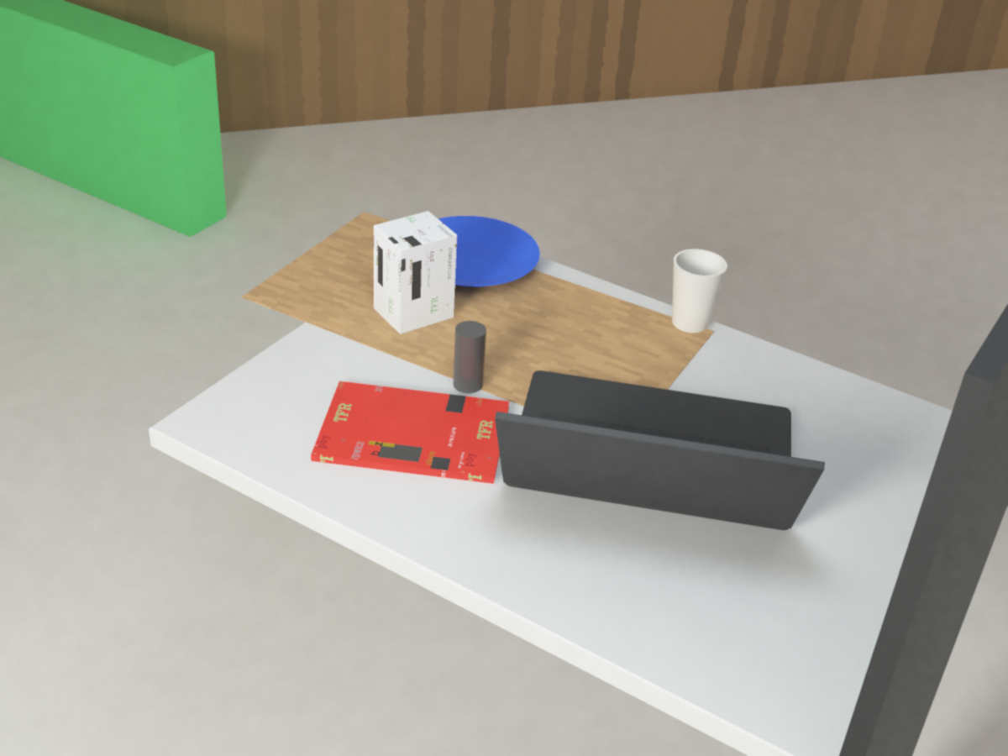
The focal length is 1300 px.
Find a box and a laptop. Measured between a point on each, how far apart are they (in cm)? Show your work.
Box: at (414, 271), depth ≈ 159.4 cm
Laptop: at (656, 459), depth ≈ 125.2 cm
Gap in the image plane ≈ 33.1 cm
Depth gap = 159.4 − 125.2 = 34.2 cm
Total distance = √(gap in the image plane² + depth gap²) = √(33.1² + 34.2²) = 47.6 cm
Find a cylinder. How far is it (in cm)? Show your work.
Position in the image: (469, 356)
Opposite edges: (468, 392), (471, 321)
Span in pixels = √((471 − 468)² + (392 − 321)²) = 71 px
Physical span ≈ 8.7 cm
Distance from the camera = focal length × physical span / span in pixels = 1300 × 8.7 / 71 = 159.3 cm
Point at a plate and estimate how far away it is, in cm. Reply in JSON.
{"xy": [490, 250], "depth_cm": 180.9}
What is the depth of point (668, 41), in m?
4.250
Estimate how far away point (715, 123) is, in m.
4.213
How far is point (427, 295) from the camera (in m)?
1.627
